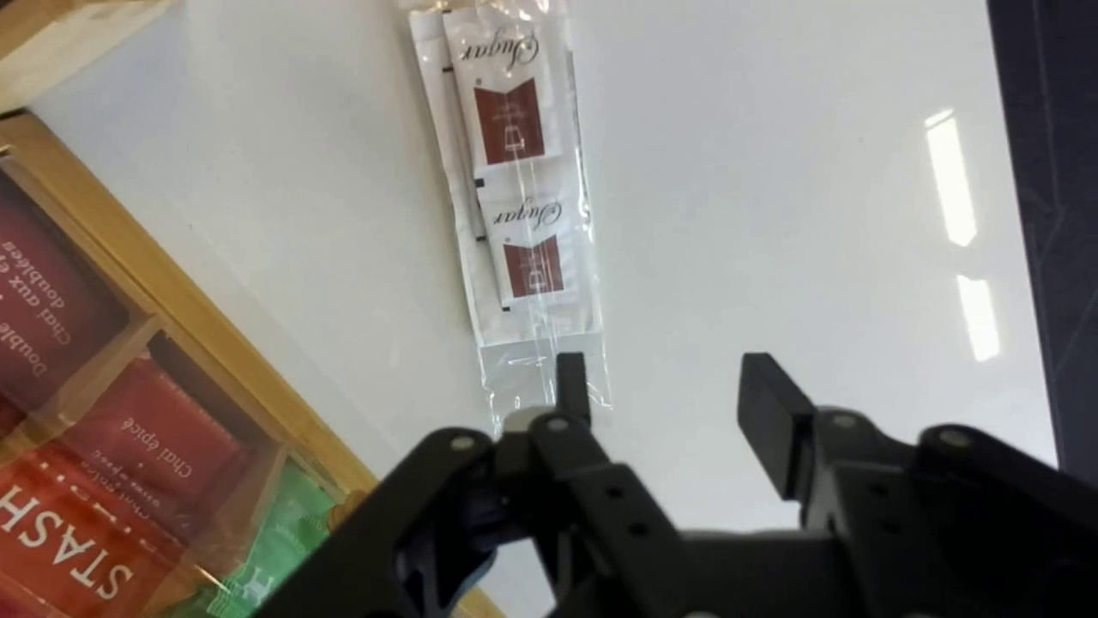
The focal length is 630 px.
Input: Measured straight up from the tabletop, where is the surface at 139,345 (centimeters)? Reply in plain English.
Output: It's 3.6 centimeters up.
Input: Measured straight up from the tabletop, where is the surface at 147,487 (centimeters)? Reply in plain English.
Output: Its height is 6.5 centimeters.
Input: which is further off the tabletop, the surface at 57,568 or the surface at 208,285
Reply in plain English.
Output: The surface at 57,568 is higher.
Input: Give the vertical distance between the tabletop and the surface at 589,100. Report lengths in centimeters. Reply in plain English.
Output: It's 0.0 centimeters up.
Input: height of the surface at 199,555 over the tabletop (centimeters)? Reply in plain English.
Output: It's 7.5 centimeters up.
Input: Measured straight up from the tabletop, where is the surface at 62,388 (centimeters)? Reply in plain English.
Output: Its height is 6.5 centimeters.
